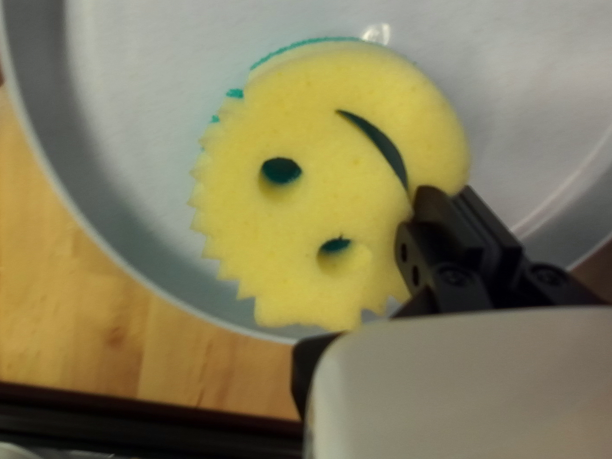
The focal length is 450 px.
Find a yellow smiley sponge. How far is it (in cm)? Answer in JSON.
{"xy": [302, 196], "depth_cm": 15.0}
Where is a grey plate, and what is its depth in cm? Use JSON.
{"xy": [548, 67], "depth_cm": 17.5}
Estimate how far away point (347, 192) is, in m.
0.149
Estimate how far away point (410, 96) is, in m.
0.137
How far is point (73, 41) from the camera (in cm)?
16.3
